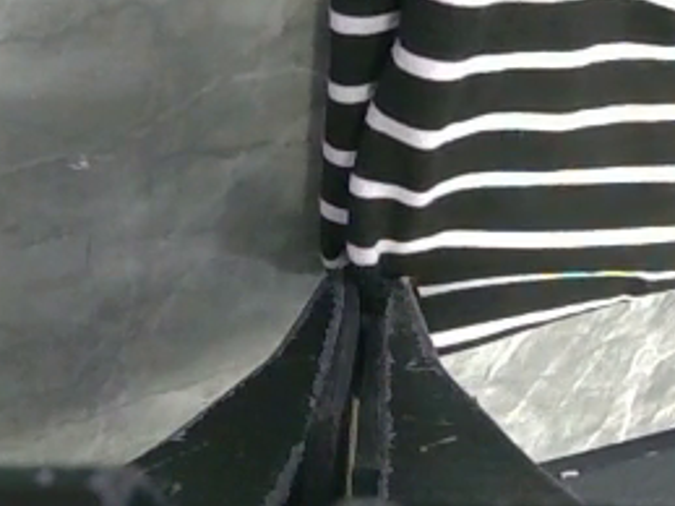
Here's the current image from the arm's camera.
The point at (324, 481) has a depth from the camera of three inches.
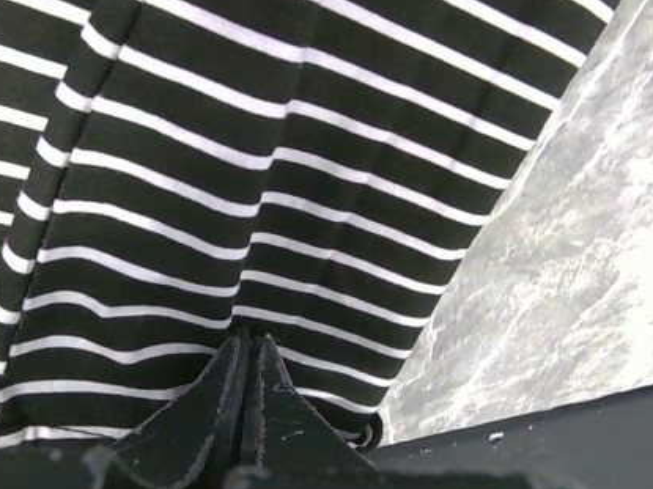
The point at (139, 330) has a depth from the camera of five inches.
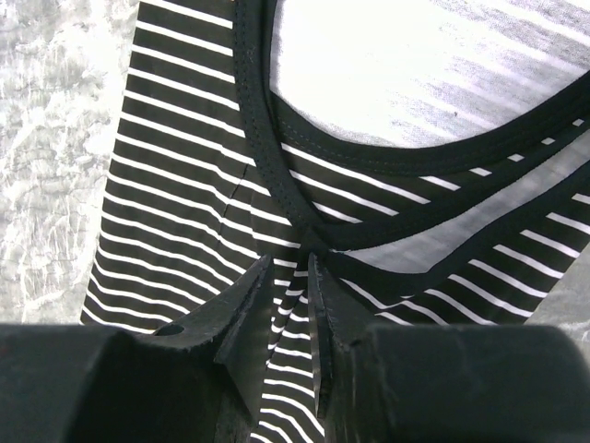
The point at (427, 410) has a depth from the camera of one inch.
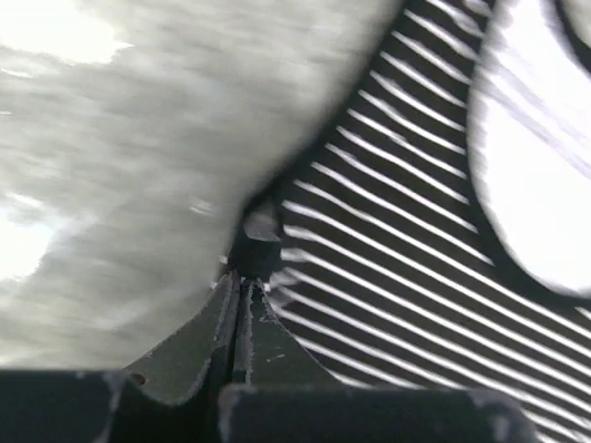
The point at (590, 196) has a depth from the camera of eleven inches.
